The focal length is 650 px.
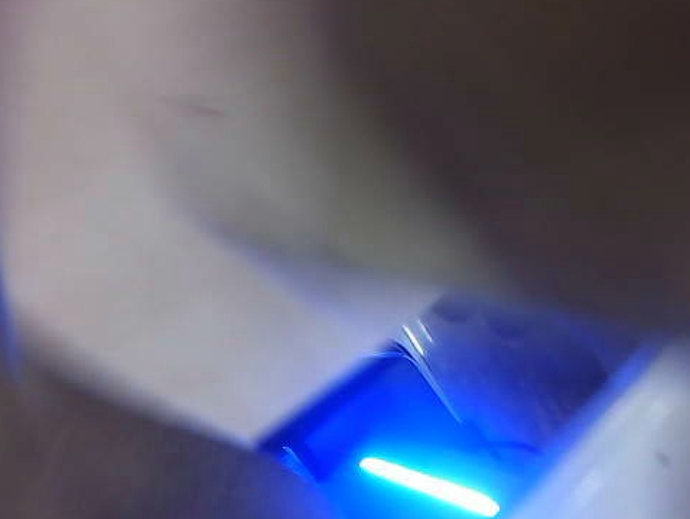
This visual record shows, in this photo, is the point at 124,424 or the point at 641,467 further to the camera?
the point at 641,467

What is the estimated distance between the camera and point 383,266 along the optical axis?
0.309 m

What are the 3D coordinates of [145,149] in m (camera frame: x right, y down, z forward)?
(-0.082, -0.045, 0.279)

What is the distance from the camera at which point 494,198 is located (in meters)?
0.328

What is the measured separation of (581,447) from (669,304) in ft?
0.310

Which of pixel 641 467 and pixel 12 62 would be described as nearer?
pixel 12 62

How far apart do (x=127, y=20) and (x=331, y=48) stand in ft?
0.282

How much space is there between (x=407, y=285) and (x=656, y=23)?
0.646 ft

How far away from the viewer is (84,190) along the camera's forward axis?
272 millimetres

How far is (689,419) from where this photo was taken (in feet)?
1.186

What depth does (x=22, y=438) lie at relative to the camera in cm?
25.4

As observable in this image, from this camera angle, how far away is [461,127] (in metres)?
0.324

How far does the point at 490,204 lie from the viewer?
327mm

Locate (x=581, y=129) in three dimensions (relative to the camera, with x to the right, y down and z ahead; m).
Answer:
(0.124, -0.068, 0.338)

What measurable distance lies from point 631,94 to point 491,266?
0.122 meters

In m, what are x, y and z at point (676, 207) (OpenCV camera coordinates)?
(0.182, -0.029, 0.349)

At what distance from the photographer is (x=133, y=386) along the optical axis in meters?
0.274

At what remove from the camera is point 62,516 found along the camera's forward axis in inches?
9.74

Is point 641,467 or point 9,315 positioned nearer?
point 9,315

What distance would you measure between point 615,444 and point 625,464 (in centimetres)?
1.3
